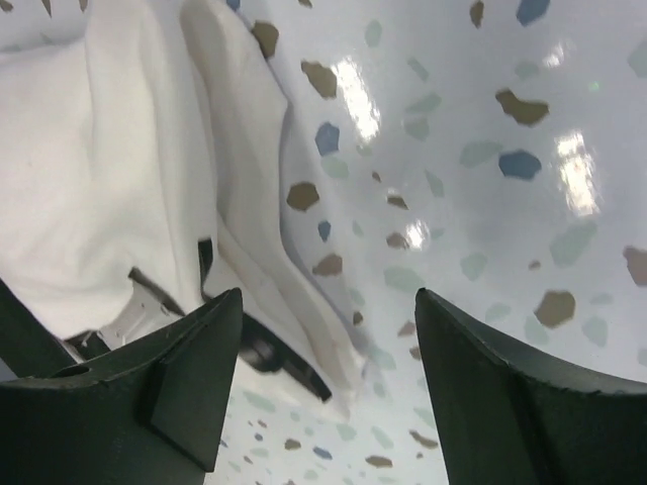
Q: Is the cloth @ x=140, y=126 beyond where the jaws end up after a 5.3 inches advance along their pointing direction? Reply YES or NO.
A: NO
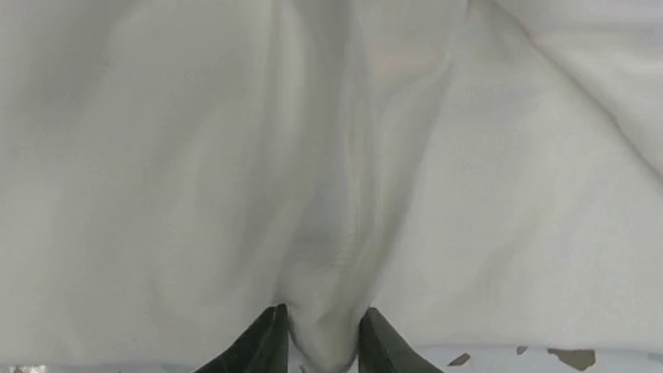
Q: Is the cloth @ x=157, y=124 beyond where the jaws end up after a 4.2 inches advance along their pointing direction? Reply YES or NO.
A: NO
